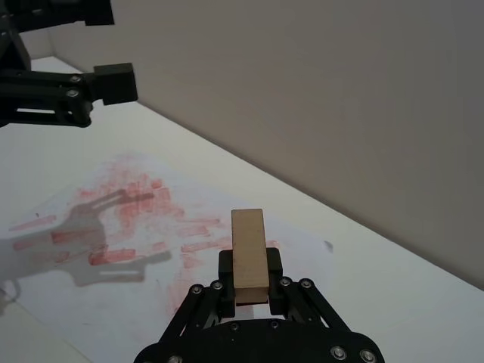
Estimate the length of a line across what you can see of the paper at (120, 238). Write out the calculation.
Actual size ~ 19.9 cm
Edge pixels: (55, 331), (170, 168)
Size in the image = sqrt((170 - 55)**2 + (331 - 168)**2) = 199 px
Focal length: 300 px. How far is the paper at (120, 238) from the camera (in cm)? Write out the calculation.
Distance from the camera = focal length * actual size / size in the image = 300 * 19.9 / 199 = 30.0 cm
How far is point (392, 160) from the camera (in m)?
0.292
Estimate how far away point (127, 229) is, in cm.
30.7
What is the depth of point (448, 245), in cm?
29.7
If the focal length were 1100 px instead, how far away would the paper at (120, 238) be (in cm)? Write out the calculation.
Distance from the camera = focal length * actual size / size in the image = 1100 * 19.9 / 199 = 110.0 cm
